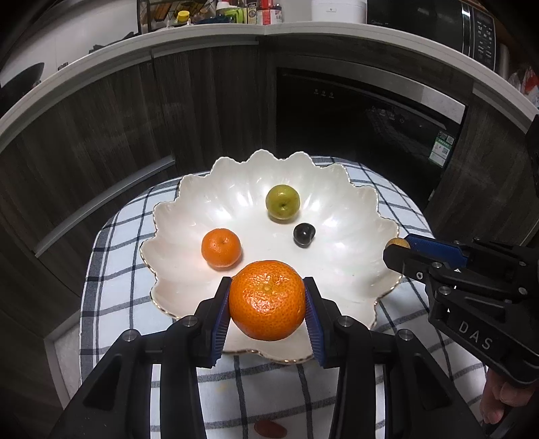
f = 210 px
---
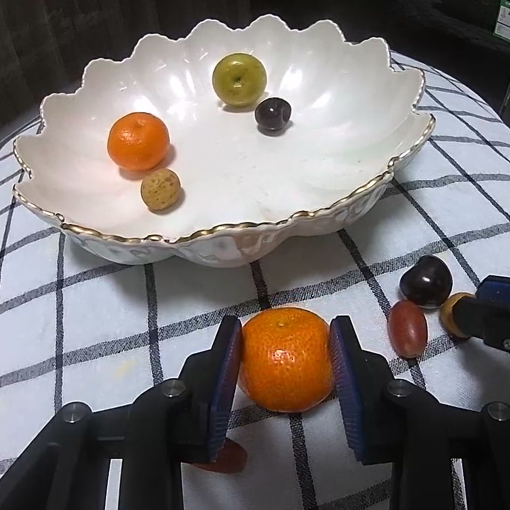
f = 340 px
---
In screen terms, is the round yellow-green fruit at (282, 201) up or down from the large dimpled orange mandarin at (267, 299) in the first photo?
up
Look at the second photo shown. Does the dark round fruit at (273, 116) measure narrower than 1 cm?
no
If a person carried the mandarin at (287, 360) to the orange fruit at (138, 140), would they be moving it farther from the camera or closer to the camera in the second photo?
farther
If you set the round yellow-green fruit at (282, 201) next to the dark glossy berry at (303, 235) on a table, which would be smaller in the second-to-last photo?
dark glossy berry
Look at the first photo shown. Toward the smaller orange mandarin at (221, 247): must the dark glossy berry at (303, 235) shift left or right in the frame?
left
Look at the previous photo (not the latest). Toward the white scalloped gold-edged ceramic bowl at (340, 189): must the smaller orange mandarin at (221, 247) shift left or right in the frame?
right
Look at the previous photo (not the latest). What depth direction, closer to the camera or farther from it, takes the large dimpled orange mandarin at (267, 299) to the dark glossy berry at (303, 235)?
farther
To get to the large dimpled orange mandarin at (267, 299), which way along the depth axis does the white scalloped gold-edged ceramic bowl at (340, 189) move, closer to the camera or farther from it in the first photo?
closer
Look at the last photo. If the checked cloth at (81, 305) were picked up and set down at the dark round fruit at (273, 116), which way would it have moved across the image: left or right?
right
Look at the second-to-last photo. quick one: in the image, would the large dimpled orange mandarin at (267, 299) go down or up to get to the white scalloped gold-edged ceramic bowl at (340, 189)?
up
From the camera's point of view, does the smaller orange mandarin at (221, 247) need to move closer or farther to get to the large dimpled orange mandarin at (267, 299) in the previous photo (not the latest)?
closer
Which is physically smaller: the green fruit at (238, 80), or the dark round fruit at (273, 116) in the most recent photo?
dark round fruit
